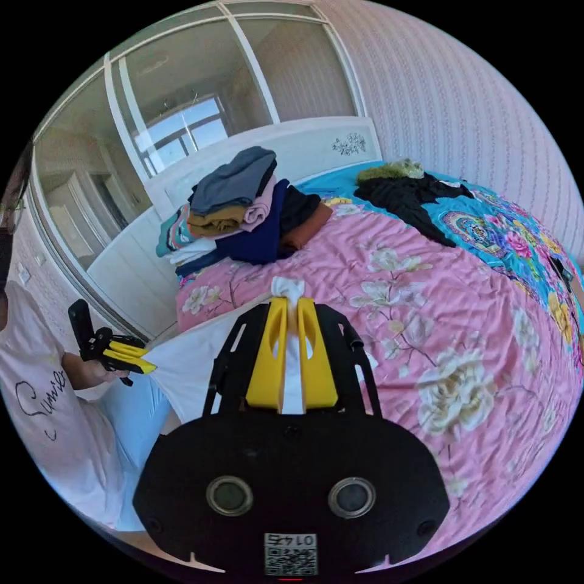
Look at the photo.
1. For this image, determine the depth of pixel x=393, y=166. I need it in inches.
Looks like 25.7 in.
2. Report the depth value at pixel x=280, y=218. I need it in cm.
I'd say 42.5 cm.
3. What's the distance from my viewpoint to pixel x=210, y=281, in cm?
It's roughly 50.5 cm from the lens.
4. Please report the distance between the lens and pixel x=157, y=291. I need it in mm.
Pixel x=157, y=291 sits about 1028 mm away.
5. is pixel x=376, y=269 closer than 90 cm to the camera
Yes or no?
Yes.
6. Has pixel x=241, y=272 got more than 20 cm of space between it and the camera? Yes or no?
Yes.
